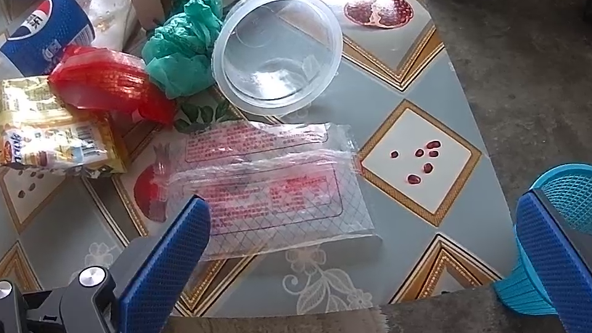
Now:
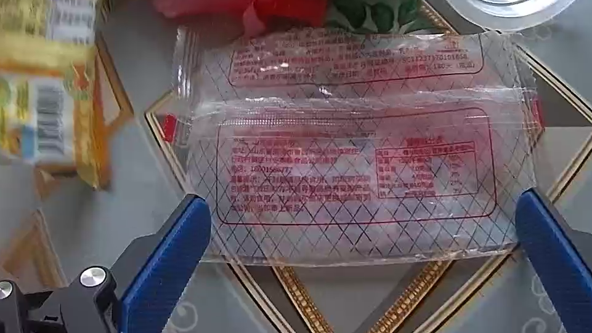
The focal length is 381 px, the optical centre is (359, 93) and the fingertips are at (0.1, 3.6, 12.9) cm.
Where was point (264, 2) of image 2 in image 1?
[143, 109]
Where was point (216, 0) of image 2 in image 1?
[117, 104]
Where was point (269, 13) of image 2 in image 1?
[146, 116]
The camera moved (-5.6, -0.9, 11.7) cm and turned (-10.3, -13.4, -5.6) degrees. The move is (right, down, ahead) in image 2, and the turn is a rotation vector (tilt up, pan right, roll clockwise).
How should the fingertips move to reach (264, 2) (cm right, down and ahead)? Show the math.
In image 1: (143, 109)
Lens distortion: too large to triangulate
Estimated depth: about 14.4 cm
Right of the camera: about -3.8 cm
Down from the camera: about -3.6 cm
From the fingertips = (right, down, depth) - fingertips = (-3.8, -3.6, 14.4) - (0.1, 3.6, 12.9) = (-3.9, -7.2, 1.5) cm
If I closed now, would that point be between the fingertips? no
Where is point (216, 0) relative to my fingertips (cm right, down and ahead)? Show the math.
In image 1: (117, 104)
Lens distortion: too large to triangulate
Estimated depth: about 14.8 cm
Right of the camera: about -6.0 cm
Down from the camera: about -3.9 cm
From the fingertips = (right, down, depth) - fingertips = (-6.0, -3.9, 14.8) - (0.1, 3.6, 12.9) = (-6.1, -7.5, 1.9) cm
If I closed now, would that point be between the fingertips? no
